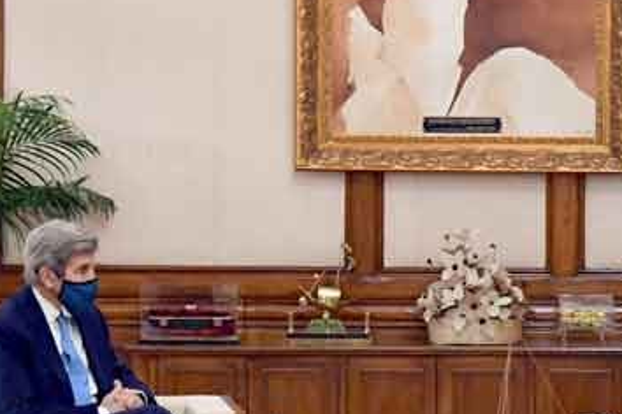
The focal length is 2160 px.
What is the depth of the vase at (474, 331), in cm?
825.0
